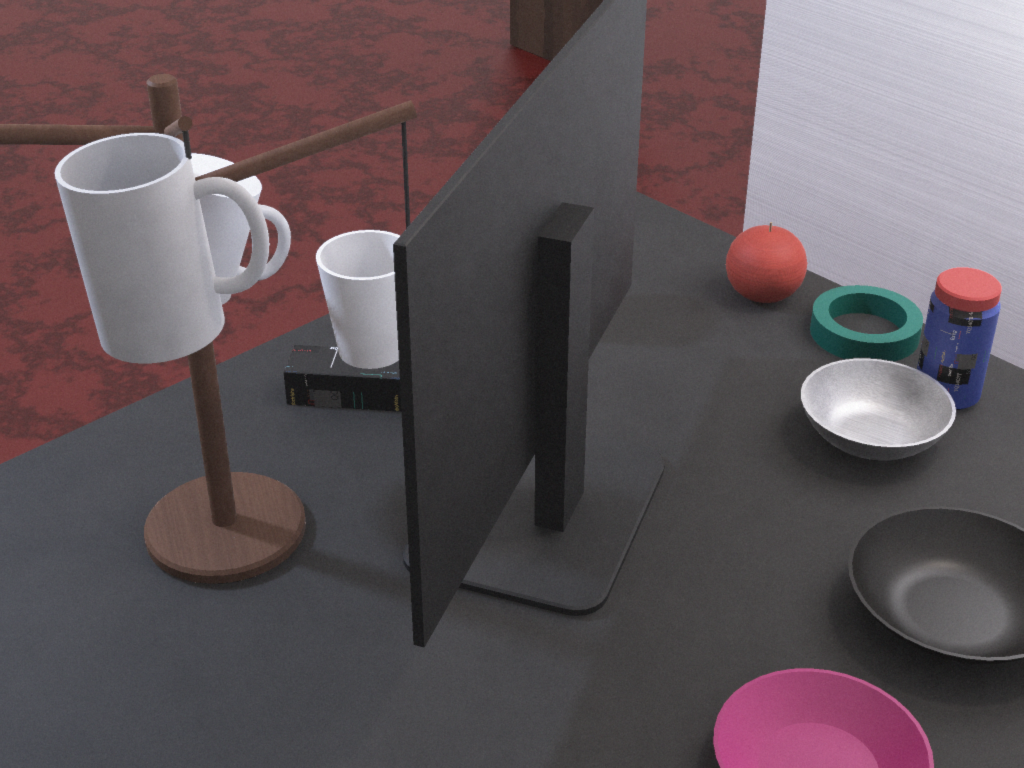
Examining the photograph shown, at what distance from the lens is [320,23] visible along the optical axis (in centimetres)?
414.4

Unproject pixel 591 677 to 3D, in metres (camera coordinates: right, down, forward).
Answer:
(0.058, 0.216, 1.085)

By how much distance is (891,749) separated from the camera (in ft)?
3.334

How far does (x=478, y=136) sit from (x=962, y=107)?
1990mm

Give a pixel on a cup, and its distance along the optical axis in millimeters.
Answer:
(361, 298), 1082 millimeters

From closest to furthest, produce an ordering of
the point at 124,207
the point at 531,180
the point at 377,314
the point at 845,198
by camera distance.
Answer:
the point at 124,207 → the point at 531,180 → the point at 377,314 → the point at 845,198

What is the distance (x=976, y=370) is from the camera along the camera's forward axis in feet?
4.365

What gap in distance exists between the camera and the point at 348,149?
3489 millimetres

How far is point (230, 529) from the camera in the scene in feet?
3.936

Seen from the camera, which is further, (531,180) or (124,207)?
(531,180)

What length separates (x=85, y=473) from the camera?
4.206 ft

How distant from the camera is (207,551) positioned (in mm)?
1178

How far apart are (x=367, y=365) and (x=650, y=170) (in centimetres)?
236.3

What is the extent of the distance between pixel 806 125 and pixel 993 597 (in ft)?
2.783

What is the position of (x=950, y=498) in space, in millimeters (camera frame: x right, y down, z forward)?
(373, 97, 1255)

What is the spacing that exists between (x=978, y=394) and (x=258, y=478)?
0.654m

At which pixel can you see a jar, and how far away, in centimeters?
(960,332), 130.5 centimeters

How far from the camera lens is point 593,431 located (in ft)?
4.373

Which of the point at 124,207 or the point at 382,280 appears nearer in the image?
the point at 124,207
